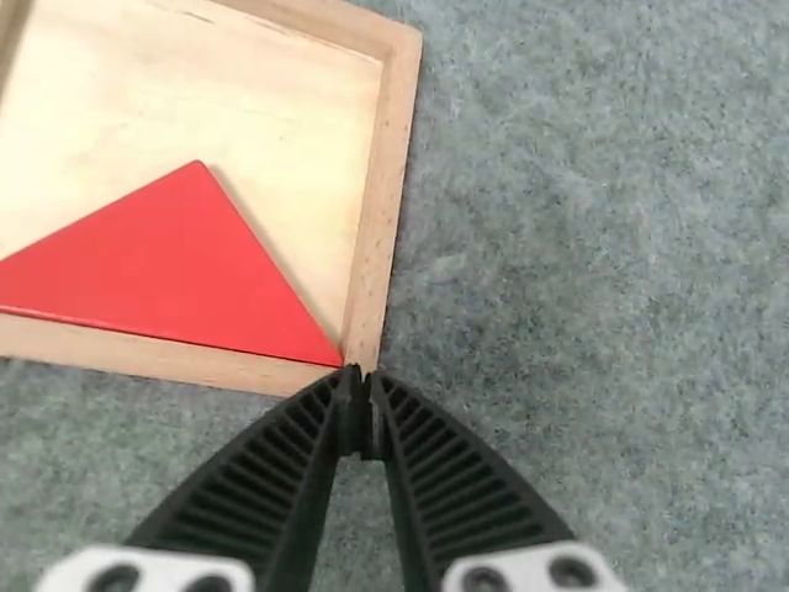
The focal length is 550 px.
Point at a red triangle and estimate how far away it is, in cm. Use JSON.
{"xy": [171, 264], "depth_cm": 14.5}
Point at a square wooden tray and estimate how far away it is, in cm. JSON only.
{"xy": [387, 185], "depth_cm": 17.7}
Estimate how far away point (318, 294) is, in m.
0.165
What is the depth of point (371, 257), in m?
0.170
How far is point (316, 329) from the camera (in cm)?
15.6
